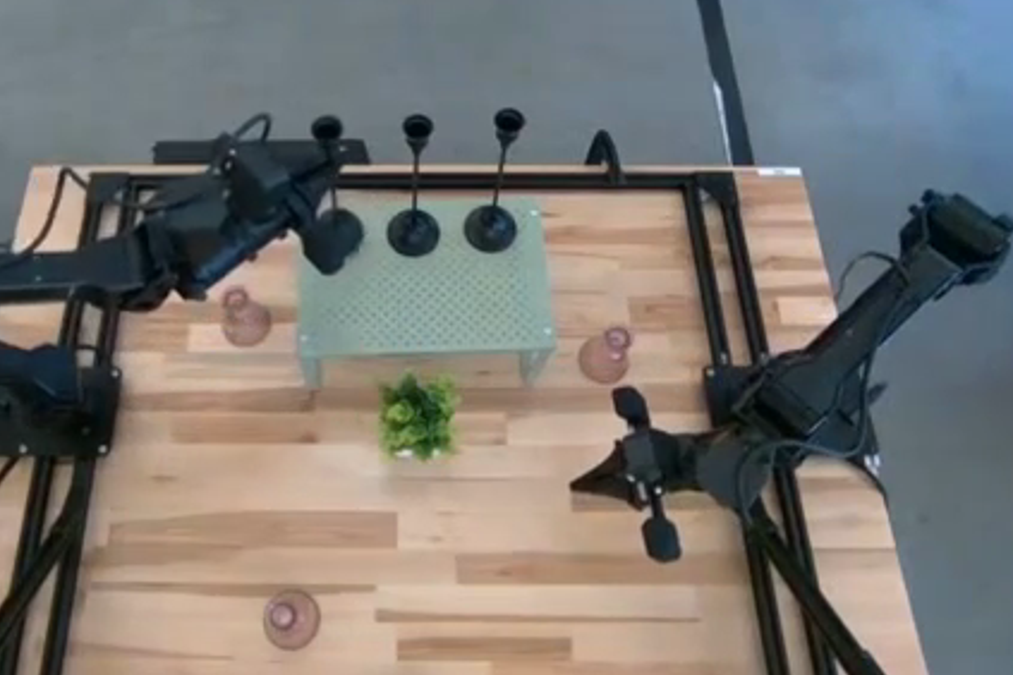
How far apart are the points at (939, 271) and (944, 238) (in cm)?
6.9
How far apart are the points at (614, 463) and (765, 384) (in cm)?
17.9
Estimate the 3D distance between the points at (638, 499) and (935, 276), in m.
0.36
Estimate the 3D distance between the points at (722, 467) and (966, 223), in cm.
35.2
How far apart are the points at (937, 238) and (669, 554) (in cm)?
42.2
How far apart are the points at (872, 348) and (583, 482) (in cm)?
32.6
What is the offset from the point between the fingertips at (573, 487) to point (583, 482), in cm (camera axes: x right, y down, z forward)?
0.9, -0.8, -1.0
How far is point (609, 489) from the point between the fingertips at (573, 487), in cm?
4.7
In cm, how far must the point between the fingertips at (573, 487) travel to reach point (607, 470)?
4.8
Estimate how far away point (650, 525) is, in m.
0.79
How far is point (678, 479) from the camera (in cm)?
76.9
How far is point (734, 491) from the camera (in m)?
0.71
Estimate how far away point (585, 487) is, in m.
0.86
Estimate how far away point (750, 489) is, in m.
0.71
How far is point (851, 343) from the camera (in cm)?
75.2
